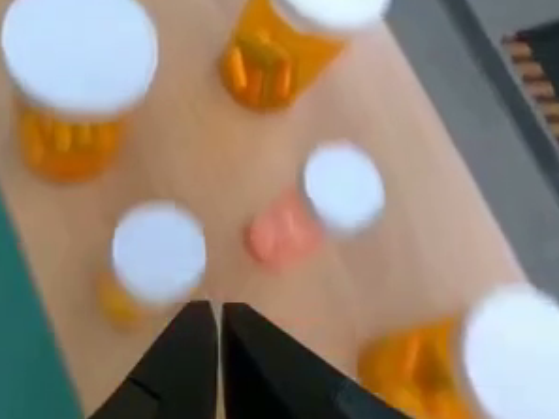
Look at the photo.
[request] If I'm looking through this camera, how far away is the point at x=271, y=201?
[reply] 25.1 cm
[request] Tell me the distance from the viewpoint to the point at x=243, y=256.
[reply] 24.0 cm
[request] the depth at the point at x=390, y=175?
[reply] 27.8 cm
